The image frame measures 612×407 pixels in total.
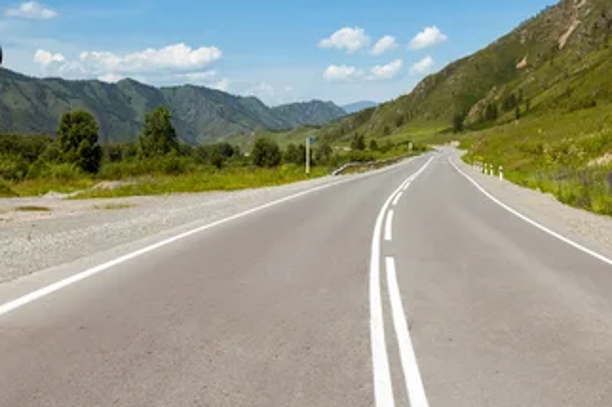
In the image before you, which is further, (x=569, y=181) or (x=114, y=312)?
(x=569, y=181)

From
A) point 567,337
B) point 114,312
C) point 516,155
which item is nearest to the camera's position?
point 567,337

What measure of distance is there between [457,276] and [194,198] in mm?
19995

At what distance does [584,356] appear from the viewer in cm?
569

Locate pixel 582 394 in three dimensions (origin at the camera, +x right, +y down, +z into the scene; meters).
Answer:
(2.08, 1.44, 4.76)

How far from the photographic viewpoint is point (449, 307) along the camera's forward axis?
770 cm

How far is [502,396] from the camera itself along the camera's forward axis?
477 centimetres

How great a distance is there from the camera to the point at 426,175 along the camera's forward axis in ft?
155

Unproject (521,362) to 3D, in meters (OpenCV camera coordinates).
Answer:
(1.88, 1.38, 5.57)

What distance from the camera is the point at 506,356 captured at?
5.73 m

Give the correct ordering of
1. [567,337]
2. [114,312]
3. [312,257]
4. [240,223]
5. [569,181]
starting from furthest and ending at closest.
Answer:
1. [569,181]
2. [240,223]
3. [312,257]
4. [114,312]
5. [567,337]

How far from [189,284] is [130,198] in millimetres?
21878

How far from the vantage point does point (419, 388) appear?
4.98 m

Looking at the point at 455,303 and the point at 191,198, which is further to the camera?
the point at 191,198

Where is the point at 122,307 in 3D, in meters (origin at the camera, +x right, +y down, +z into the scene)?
(-2.01, 1.14, 7.70)

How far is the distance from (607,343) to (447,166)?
62.8 metres

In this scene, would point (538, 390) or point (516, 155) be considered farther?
point (516, 155)

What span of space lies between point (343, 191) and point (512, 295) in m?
22.6

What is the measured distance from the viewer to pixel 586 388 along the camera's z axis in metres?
4.88

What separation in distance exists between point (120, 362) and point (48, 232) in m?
11.3

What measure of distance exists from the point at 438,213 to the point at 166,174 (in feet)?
99.3

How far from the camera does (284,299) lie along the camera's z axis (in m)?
8.09

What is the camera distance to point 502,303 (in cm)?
781
